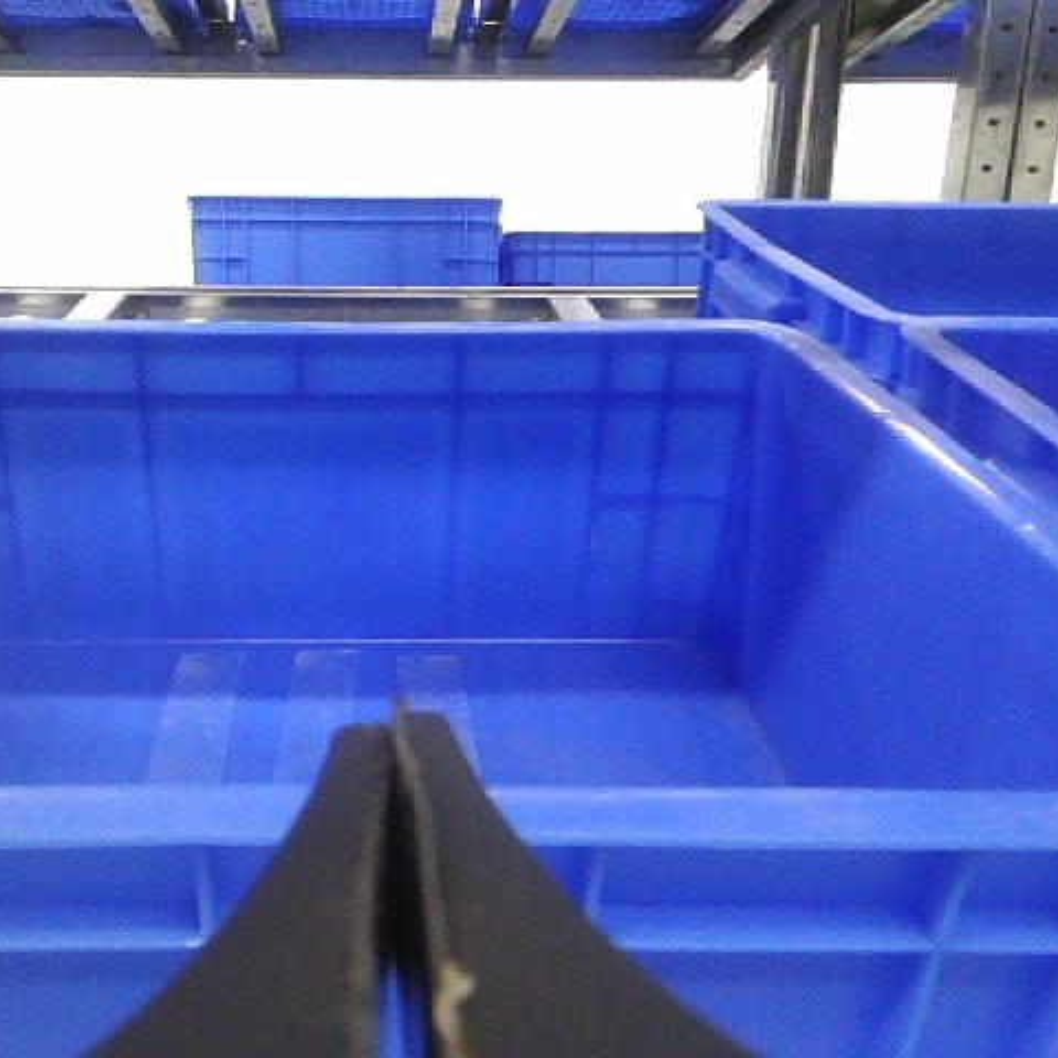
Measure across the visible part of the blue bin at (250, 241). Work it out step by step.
Actual size: about 42.3 cm
Opposite edges: (194, 241), (496, 243)
Apparent size = sqrt((496 - 194)^2 + (243 - 241)^2) = 302 px
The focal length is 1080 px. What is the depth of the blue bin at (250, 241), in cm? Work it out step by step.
Distance = focal length * actual size / apparent size = 1080 * 42.3 / 302 = 151.3 cm
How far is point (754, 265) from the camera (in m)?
0.67
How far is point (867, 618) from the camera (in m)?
0.38
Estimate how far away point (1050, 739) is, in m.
0.28
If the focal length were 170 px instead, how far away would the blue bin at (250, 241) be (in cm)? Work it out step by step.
Distance = focal length * actual size / apparent size = 170 * 42.3 / 302 = 23.8 cm
